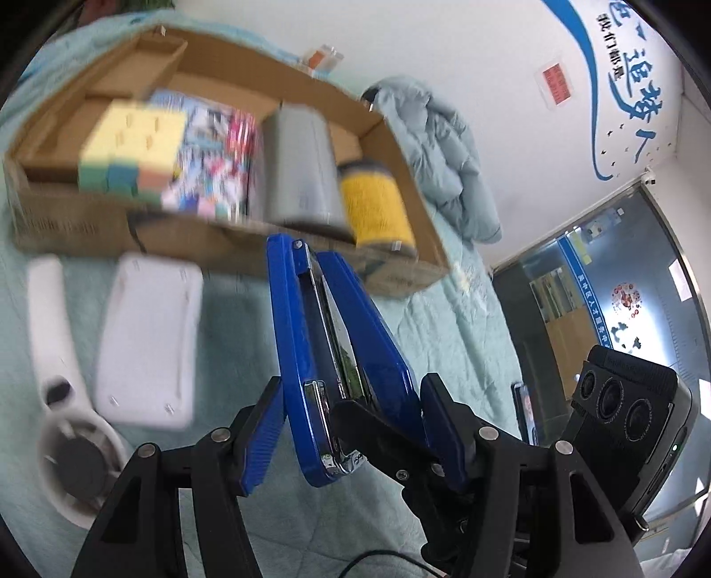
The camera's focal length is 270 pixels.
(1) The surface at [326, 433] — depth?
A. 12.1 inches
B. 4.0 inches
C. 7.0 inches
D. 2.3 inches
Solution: B.
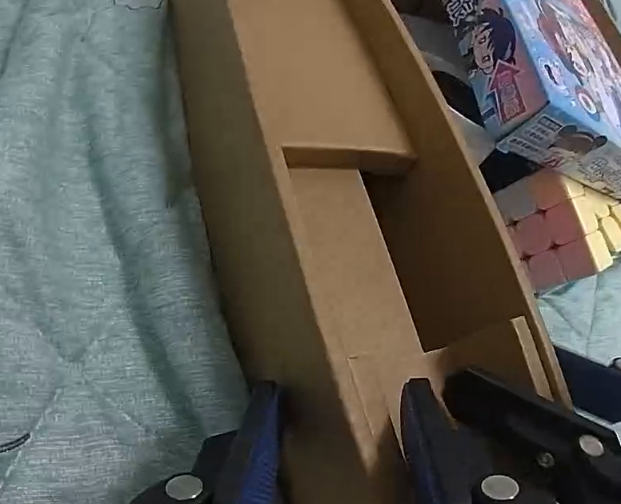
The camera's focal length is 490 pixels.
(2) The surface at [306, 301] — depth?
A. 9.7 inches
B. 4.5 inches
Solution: B.
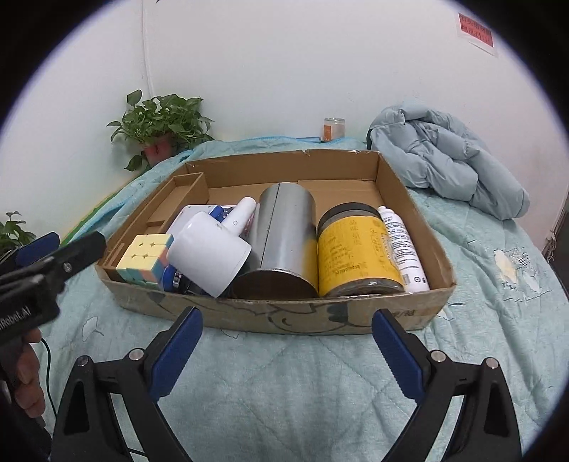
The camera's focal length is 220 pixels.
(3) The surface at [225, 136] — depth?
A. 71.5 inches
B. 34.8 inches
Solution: B.
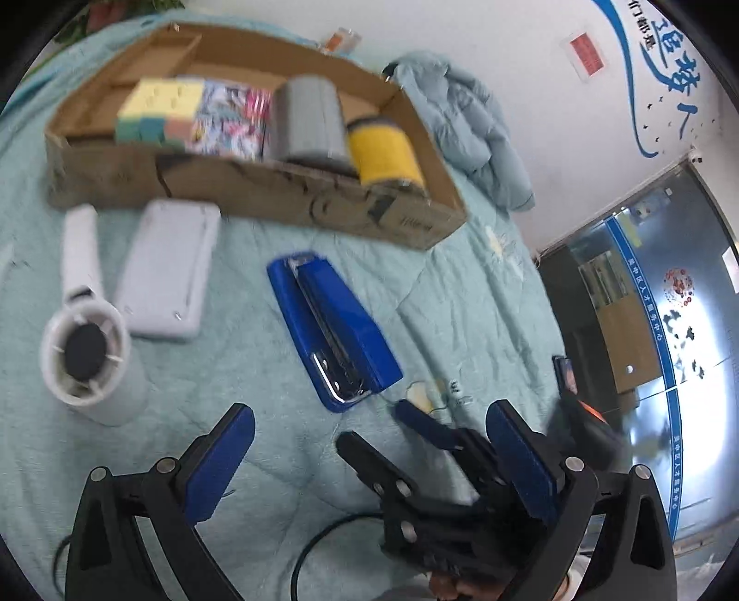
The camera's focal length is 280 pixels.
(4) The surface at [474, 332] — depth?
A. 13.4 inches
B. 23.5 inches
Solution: A.
